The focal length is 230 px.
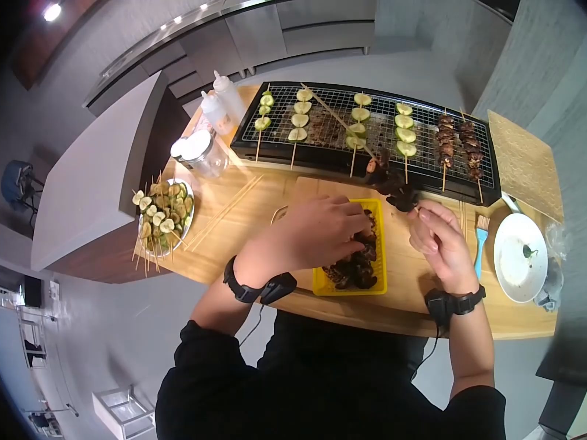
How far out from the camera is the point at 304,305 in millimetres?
390

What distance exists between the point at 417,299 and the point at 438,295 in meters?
0.052

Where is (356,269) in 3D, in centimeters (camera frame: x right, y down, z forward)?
(10.2, 8.2, 35.4)

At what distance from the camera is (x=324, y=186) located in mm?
450

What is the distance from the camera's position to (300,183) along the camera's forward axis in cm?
46.9

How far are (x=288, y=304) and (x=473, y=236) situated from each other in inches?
16.24

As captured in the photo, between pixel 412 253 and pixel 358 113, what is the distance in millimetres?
311

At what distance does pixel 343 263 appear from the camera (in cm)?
36.2

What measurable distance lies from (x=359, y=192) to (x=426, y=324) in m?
0.294

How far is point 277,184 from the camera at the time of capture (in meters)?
0.494

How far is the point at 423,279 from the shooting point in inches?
13.99

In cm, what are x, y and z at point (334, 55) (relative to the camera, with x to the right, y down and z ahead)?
(35.2, -161.7, 175.6)

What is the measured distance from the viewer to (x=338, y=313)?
1.266 feet

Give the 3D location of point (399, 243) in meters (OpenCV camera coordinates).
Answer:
(0.197, 0.044, 0.386)

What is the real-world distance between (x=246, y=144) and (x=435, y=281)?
19.26 inches

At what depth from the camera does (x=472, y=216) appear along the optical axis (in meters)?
0.380

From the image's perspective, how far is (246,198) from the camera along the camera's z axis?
500 millimetres
